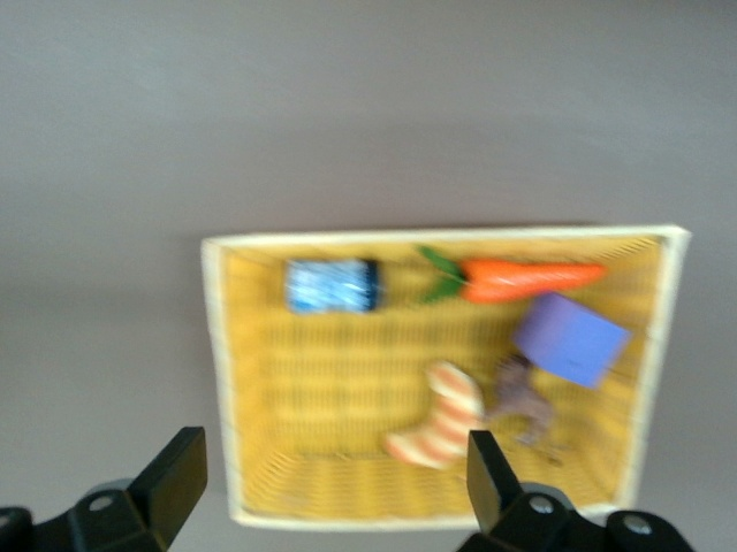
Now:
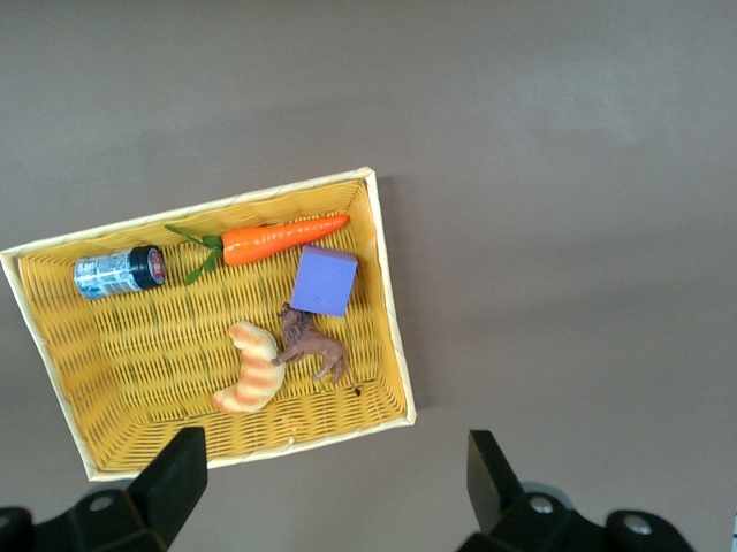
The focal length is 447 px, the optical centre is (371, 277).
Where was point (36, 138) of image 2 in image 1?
[256, 93]
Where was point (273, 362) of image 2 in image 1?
[479, 419]
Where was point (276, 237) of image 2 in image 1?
[532, 279]
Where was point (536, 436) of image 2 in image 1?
[705, 529]
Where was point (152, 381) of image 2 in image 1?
[316, 410]
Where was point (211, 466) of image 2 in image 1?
[383, 525]
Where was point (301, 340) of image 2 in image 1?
[518, 400]
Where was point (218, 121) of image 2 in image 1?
[487, 121]
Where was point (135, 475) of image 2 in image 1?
[292, 525]
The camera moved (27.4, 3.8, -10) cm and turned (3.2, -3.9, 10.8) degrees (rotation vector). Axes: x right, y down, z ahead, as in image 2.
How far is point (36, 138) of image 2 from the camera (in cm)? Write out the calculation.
Same point in image 1: (256, 93)
Lens distortion: small
With the camera's turn undone = (256, 93) rotated by (-3.2, 3.9, -10.8) degrees = (261, 145)
Parallax in x = 261 - 36 = 225 px
Pixels from centre = 261 - 371 = -110 px
Depth = (focal length × move right - pixels from centre × move ahead) / parallax = (447 × 27.4 - (-110) × (-10)) / 225 = (12247.8 - 1100) / 225 = 11147.8 / 225 = 49.5 cm
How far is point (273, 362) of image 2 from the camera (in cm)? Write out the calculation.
Same point in image 1: (479, 419)
Lens distortion: small
With the camera's turn undone = (479, 419) rotated by (-3.2, 3.9, -10.8) degrees = (542, 423)
Parallax in x = 542 - 273 = 269 px
Pixels from centre = 542 - 371 = 171 px
Depth = (focal length × move right - pixels from centre × move ahead) / parallax = (447 × 27.4 - 171 × (-10)) / 269 = (12247.8 - (-1710)) / 269 = 13957.8 / 269 = 51.9 cm
